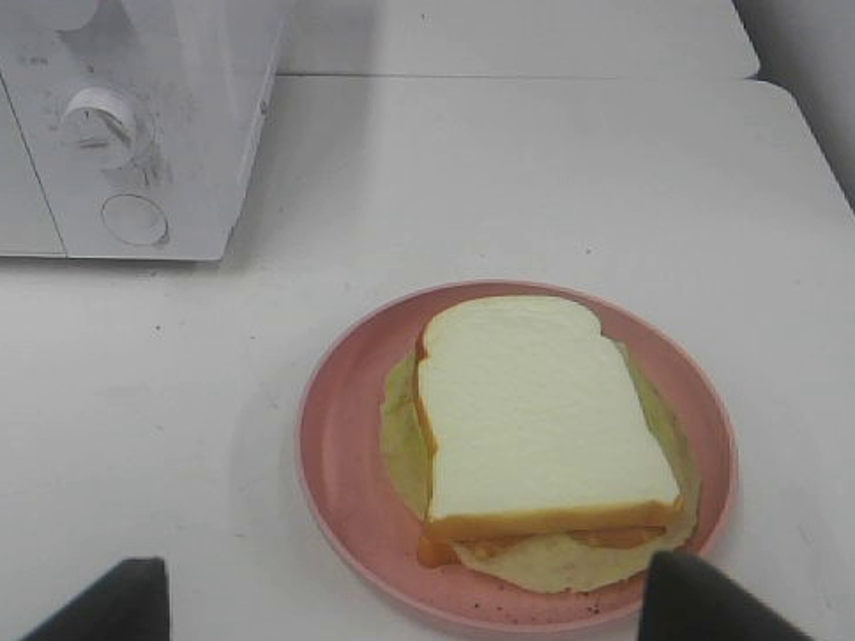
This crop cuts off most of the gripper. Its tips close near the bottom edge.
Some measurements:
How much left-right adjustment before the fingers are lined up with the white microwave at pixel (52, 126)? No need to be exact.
Left: 17 cm.
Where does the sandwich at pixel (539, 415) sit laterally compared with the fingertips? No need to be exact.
Right: 7 cm.
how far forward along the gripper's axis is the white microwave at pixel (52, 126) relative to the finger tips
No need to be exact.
38 cm.
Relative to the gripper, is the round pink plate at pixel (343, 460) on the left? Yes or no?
Yes.
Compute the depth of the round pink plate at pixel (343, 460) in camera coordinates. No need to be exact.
44 cm.
